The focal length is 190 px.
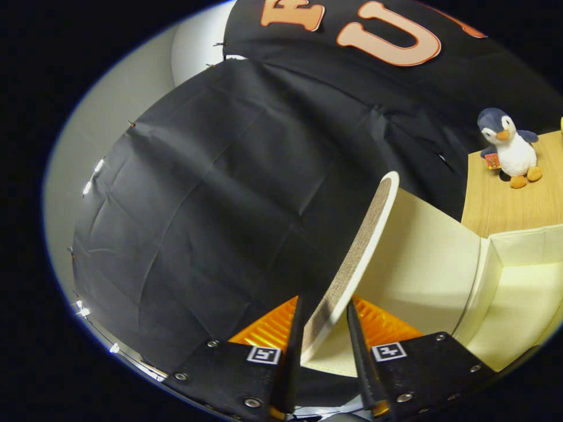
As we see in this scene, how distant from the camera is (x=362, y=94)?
64.0cm

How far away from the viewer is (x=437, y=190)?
0.675 m

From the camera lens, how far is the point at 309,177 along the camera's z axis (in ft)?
2.233

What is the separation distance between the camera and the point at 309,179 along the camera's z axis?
67.9cm

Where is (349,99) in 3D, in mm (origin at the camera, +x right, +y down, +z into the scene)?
(264, -567, 675)

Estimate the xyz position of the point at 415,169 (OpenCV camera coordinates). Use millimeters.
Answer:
(581, -227, 687)

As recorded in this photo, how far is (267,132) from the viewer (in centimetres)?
70.0

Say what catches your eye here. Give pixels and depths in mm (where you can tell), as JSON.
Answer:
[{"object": "plush penguin", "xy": [508, 147]}, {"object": "light wooden table", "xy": [505, 206]}, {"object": "black cloth wall", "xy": [206, 206], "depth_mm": 633}, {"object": "storage box", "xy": [533, 246]}]

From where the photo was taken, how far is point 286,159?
2.257 feet

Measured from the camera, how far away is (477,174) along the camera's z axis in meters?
0.343

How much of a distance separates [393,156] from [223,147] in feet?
2.281

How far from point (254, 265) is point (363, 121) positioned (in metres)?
0.788

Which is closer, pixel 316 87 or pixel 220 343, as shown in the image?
pixel 220 343

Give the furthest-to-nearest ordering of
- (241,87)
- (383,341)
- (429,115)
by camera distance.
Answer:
(241,87)
(429,115)
(383,341)

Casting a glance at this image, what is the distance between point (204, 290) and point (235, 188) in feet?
1.356

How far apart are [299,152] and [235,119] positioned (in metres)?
0.324

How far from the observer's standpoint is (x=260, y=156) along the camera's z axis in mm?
684

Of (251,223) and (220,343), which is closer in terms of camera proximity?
(220,343)
